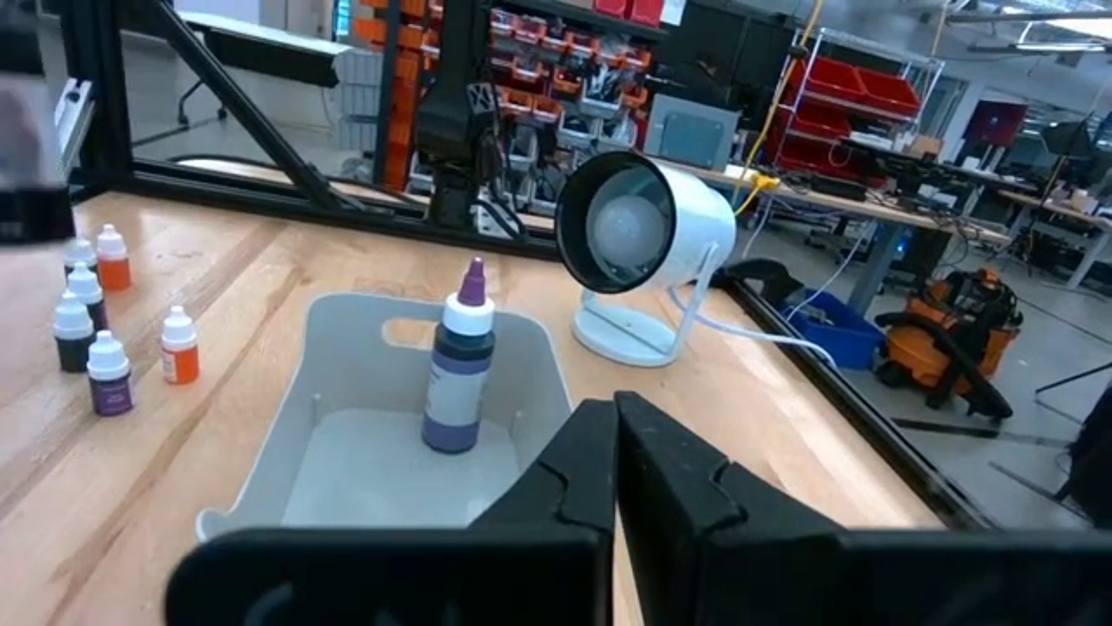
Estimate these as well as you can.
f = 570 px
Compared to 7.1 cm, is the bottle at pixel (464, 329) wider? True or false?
false
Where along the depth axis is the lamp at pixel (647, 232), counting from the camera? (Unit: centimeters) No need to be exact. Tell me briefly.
Maybe 45 cm.
